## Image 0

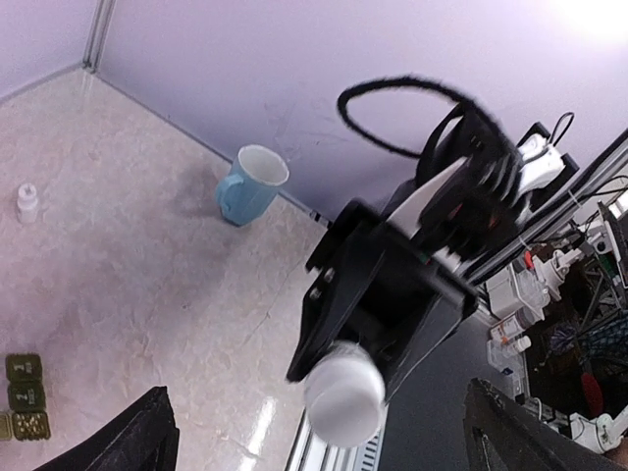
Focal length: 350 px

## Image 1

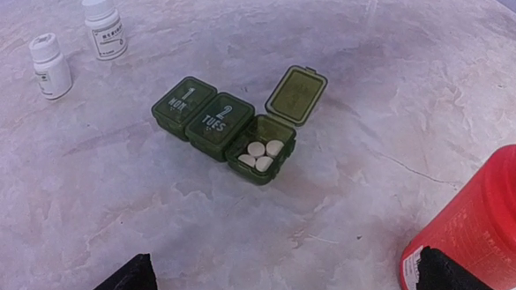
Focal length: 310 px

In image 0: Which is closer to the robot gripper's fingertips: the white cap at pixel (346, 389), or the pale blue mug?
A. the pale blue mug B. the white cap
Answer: B
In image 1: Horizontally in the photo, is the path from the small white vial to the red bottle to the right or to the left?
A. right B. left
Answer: A
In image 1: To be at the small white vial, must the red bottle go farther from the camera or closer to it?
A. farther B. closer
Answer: A
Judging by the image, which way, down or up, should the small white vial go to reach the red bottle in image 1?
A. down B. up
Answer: A
